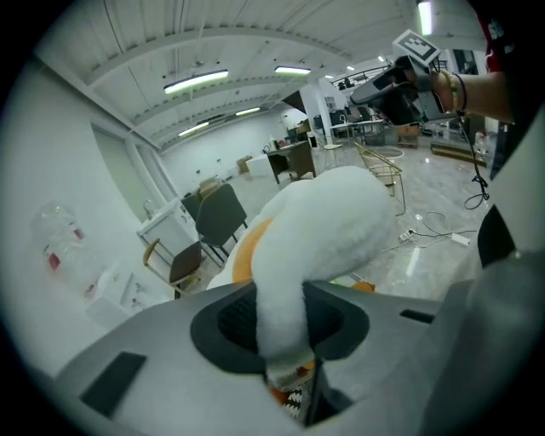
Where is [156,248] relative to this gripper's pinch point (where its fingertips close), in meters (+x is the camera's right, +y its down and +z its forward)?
(-1.424, 0.344, 1.083)

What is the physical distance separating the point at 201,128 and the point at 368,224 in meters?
6.12

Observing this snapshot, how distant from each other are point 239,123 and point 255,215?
192.86 inches

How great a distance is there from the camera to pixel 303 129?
4621 millimetres

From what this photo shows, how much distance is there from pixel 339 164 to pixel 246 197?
226.3 centimetres

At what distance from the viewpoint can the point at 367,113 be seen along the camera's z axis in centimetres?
265.4

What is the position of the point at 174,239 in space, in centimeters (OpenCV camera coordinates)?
(-119.1, 29.5, 130.1)

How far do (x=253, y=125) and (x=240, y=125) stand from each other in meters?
0.57

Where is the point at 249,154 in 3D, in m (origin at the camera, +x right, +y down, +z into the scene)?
(-1.147, -2.740, 5.430)

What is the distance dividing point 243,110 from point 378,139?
5062 millimetres

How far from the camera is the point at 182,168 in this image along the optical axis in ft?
14.18

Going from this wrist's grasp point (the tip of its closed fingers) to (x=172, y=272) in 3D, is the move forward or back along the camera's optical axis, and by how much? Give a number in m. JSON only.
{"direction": "forward", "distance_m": 0.756}

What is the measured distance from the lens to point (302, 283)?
0.08 metres

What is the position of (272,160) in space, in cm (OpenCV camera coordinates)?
(-3.3, -111.6, 250.2)

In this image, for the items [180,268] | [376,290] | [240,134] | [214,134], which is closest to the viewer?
[376,290]

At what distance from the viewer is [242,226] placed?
6.146 ft

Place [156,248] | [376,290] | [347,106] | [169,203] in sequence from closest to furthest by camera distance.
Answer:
1. [376,290]
2. [156,248]
3. [169,203]
4. [347,106]

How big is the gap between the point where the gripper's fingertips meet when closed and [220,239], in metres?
0.94

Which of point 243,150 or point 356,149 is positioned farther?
point 243,150

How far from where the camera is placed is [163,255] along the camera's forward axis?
4.106 ft

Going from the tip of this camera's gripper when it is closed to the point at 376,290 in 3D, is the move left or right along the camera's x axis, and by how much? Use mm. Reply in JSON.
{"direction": "right", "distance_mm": 655}

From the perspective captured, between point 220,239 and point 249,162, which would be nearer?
point 220,239

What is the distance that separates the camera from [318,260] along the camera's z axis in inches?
3.25

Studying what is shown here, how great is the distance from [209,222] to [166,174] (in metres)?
4.22

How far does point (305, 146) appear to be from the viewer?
6.782 feet

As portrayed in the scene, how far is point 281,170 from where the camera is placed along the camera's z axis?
2.66 metres

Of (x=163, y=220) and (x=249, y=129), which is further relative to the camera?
(x=249, y=129)
